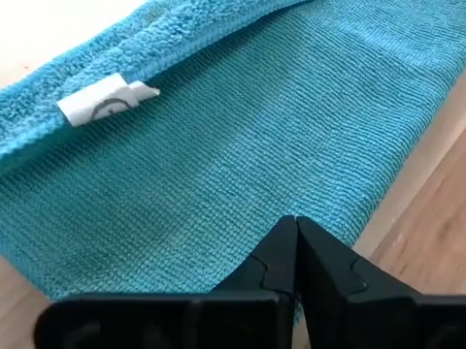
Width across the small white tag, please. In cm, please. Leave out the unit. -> 1.2
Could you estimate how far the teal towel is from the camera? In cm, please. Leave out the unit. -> 11.1
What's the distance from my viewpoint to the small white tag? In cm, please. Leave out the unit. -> 10.6
